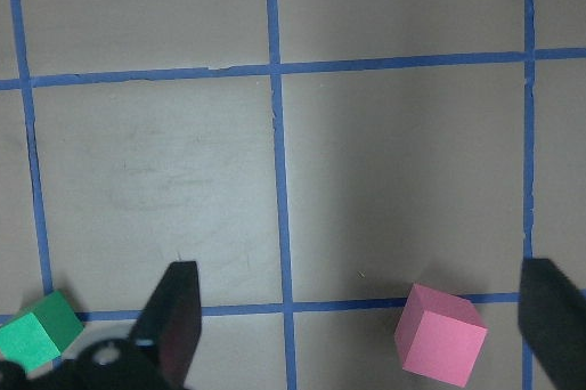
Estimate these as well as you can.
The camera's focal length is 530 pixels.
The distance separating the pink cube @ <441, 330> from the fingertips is 34.8 cm.
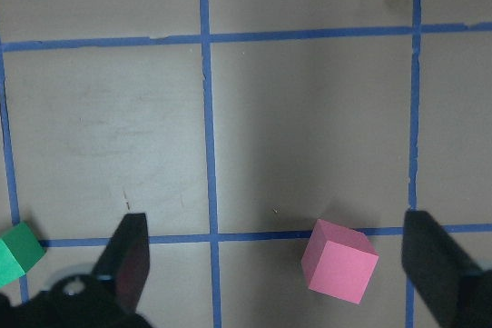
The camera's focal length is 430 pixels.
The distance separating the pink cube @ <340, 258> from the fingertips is 32.6 cm.
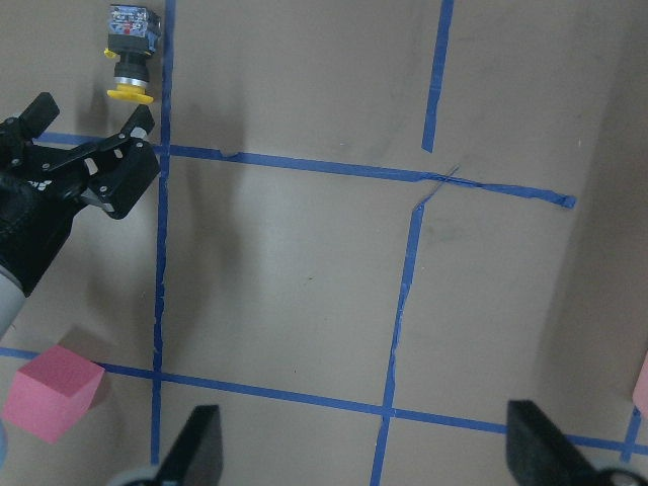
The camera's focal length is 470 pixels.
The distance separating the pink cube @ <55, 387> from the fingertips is 40.4 cm.
